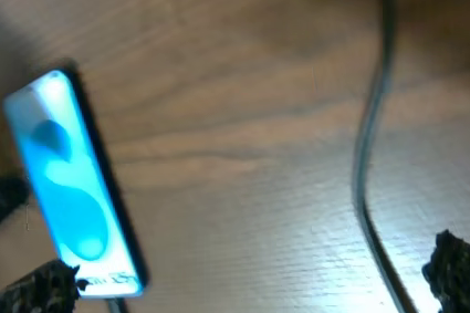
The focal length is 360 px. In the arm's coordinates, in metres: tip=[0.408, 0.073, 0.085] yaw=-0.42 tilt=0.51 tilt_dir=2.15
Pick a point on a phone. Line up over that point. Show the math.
Phone: at (48, 112)
Spot straight below the gripper: (318, 191)
Gap right in the image ~ -0.173 m
Gap up in the image ~ 0.035 m
Image right, in the arm's axes = (cos(yaw), sin(yaw)) = (cos(-0.42), sin(-0.42)) = (0.913, -0.408)
Image up, in the arm's axes = (-sin(yaw), cos(yaw)) = (0.408, 0.913)
Move = gap right * image right + gap up * image up = -0.173 * (0.913, -0.408) + 0.035 * (0.408, 0.913) = (-0.144, 0.103) m
Target = tip + move = (0.408, 0.073) + (-0.144, 0.103) = (0.264, 0.176) m
Length of the move = sqrt((-0.144)**2 + 0.103**2) = 0.177 m
Lined up already (within 0.02 m)? 0.177 >= 0.02, so no
